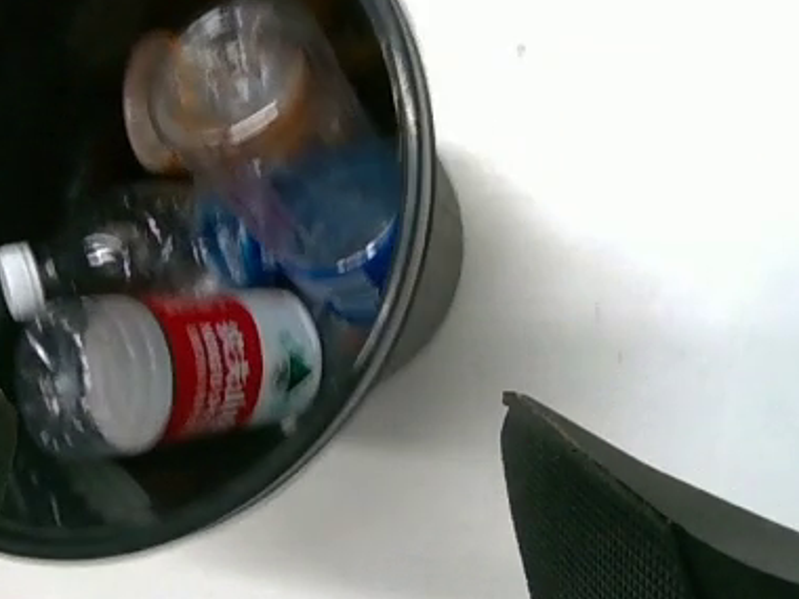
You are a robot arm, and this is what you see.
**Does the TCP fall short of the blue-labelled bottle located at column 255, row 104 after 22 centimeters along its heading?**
no

